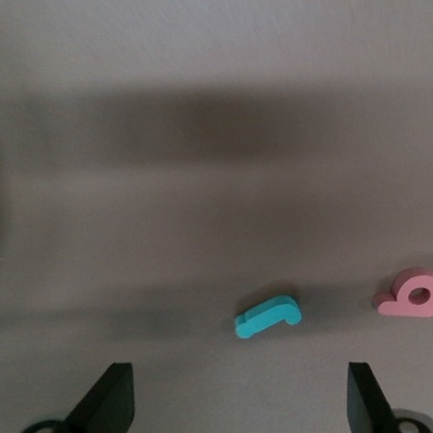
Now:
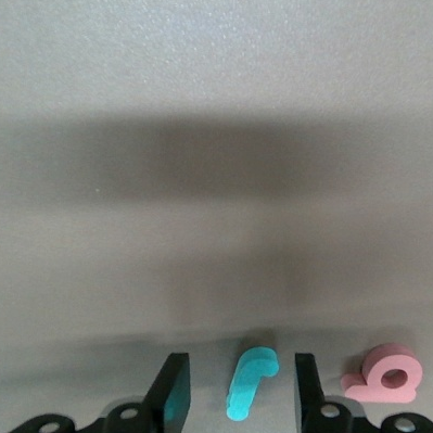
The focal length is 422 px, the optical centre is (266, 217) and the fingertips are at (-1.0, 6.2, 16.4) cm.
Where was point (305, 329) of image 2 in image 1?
[331, 263]
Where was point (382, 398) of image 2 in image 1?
[409, 313]
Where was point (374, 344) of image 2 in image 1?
[403, 268]
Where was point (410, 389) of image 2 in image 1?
[432, 304]
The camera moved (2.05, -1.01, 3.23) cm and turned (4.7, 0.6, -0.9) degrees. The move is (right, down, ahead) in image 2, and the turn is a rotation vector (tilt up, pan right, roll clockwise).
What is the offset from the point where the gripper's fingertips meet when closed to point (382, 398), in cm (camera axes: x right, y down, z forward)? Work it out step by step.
Same point in image 1: (409, 313)
Lens distortion: small
Without the rotation = (409, 313) rotated by (-4.7, -0.6, 0.9) degrees = (405, 352)
Shift in y = 352 − 398 = -46 px
Pixels from centre = 352 − 217 = 135 px
Depth = (focal length × move down − pixels from centre × move ahead) ÷ shift = (422 × (-1.01) − 135 × 3.23) ÷ (-46) = (-426.22 − 436.05) ÷ (-46) = -862.27 ÷ (-46) = 18.7 cm
Right of the camera = (x − centre x) × depth ÷ focal length = (382 − 266) × 18.7 ÷ 422 = 5.1 cm
Down from the camera = (y − centre y) × depth ÷ focal length = (398 − 217) × 18.7 ÷ 422 = 8.0 cm
From the fingertips = (right, down, depth) − fingertips = (5.1, 8.0, 18.7) − (-1.0, 6.2, 16.4) = (6.1, 1.8, 2.3) cm
Between the fingers? no
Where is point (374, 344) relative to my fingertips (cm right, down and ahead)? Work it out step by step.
Same point in image 1: (403, 268)
Lens distortion: small
Without the rotation = (403, 268) rotated by (-4.7, -0.6, 0.9) degrees = (399, 305)
Shift in y = 305 − 344 = -39 px
Pixels from centre = 305 − 217 = 88 px
Depth = (focal length × move down − pixels from centre × move ahead) ÷ shift = (422 × (-1.01) − 88 × 3.23) ÷ (-39) = (-426.22 − 284.24) ÷ (-39) = -710.46 ÷ (-39) = 18.2 cm
Right of the camera = (x − centre x) × depth ÷ focal length = (374 − 266) × 18.2 ÷ 422 = 4.7 cm
Down from the camera = (y − centre y) × depth ÷ focal length = (344 − 217) × 18.2 ÷ 422 = 5.5 cm
From the fingertips = (right, down, depth) − fingertips = (4.7, 5.5, 18.2) − (-1.0, 6.2, 16.4) = (5.7, -0.7, 1.8) cm
Between the fingers? no
